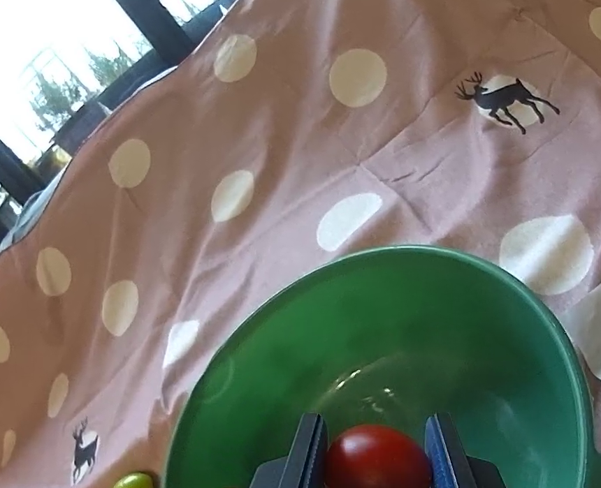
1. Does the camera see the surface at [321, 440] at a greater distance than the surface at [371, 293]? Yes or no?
No.
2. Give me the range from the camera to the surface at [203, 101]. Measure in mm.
541 millimetres.
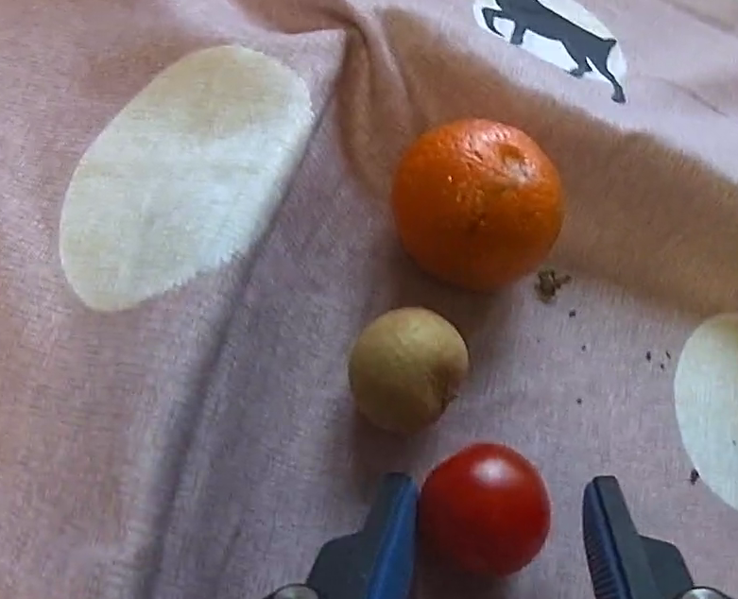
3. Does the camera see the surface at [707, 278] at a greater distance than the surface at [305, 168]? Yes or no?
Yes.
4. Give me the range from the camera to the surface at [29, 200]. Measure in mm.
130 millimetres.
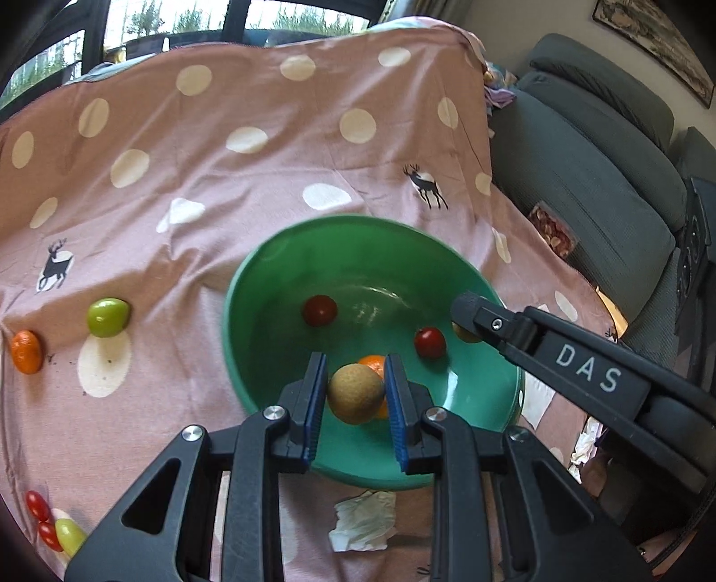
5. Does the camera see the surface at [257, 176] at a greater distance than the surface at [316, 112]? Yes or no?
No.
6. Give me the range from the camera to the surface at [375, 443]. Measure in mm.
183 millimetres.
